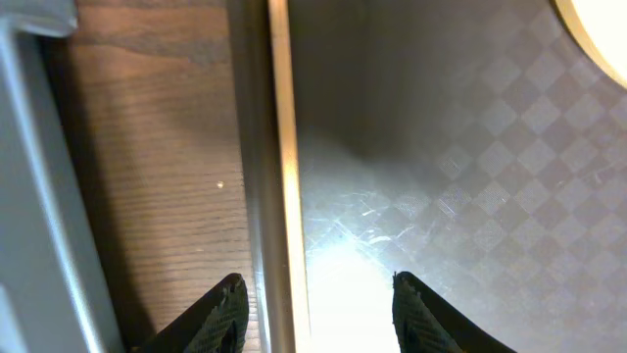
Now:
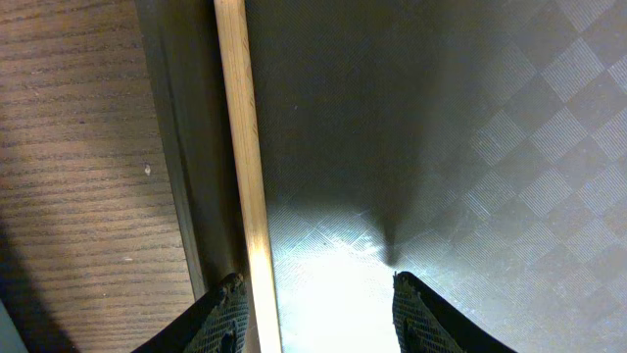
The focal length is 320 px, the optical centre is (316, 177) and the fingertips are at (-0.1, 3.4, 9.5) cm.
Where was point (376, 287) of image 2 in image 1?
[378, 270]
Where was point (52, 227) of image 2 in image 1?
[149, 227]
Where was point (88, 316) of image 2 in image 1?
[165, 296]
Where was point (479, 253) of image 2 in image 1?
[451, 243]
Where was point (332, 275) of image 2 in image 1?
[346, 260]
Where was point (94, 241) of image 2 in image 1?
[177, 237]
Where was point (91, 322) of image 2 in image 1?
[166, 301]
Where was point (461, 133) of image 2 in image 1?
[430, 157]
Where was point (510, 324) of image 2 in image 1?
[480, 300]
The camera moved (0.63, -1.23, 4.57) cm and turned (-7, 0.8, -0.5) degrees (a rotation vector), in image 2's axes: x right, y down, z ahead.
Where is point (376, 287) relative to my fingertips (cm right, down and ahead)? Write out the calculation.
Match in image 1: (378, 270)
Lens distortion: small
With the camera's turn undone = (378, 270) rotated by (7, -0.8, 0.5) degrees = (371, 229)
Disparity in y = 229 - 287 = -58 px
Pixels from centre = 229 - 177 = 52 px
Depth = (focal length * move down - pixels from centre * move ahead) / disparity = (320 * (-1.23) - 52 * 4.57) / (-58) = (-393.6 - 237.64) / (-58) = -631.24 / (-58) = 10.9 cm
Right of the camera = (x - centre x) * depth / focal length = (376 - 316) * 10.9 / 320 = 2.0 cm
Down from the camera = (y - centre y) * depth / focal length = (287 - 177) * 10.9 / 320 = 3.7 cm
From the fingertips = (right, down, depth) - fingertips = (2.0, 3.7, 10.9) - (-0.1, 3.4, 9.5) = (2.1, 0.3, 1.4) cm
Is that point where the fingertips would close? maybe
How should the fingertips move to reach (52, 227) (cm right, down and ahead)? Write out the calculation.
Match in image 1: (149, 227)
Lens distortion: small
With the camera's turn undone = (149, 227) rotated by (7, -0.8, 0.5) degrees = (145, 186)
Disparity in x = 145 - 52 = 93 px
Pixels from centre = 145 - 316 = -171 px
Depth = (focal length * move right - pixels from centre * move ahead) / disparity = (320 * 0.63 - (-171) * 4.57) / 93 = (201.6 - (-781.47)) / 93 = 983.07 / 93 = 10.6 cm
Right of the camera ~ -8.9 cm
Down from the camera ~ 1.7 cm
From the fingertips = (right, down, depth) - fingertips = (-8.9, 1.7, 10.6) - (-0.1, 3.4, 9.5) = (-8.8, -1.7, 1.1) cm
Is that point where the fingertips would close? no
